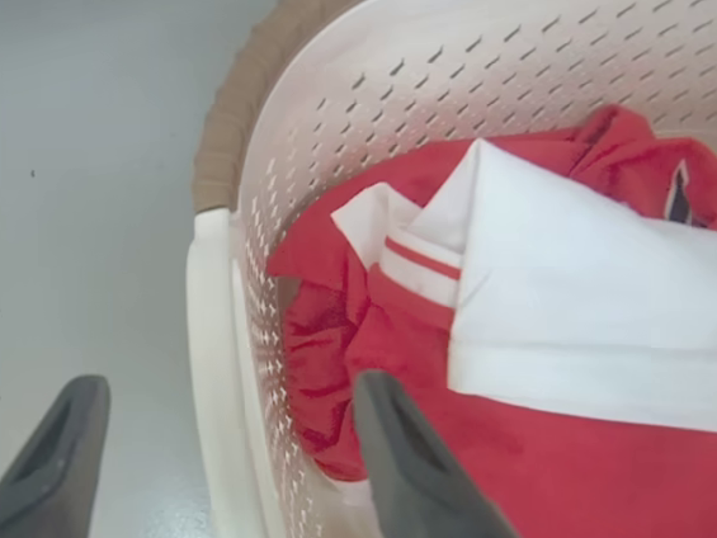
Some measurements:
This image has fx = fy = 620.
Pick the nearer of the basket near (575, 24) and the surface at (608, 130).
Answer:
The basket near (575, 24), by the look of it.
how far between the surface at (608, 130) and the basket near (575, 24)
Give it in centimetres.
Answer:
Roughly 8.3 centimetres in a straight line.
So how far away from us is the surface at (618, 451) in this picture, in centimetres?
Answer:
About 20.0 centimetres from the camera.
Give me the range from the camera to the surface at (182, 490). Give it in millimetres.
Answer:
The surface at (182, 490) sits about 260 millimetres away.
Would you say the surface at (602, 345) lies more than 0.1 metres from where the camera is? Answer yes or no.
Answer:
yes
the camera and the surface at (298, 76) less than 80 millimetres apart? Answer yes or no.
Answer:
no
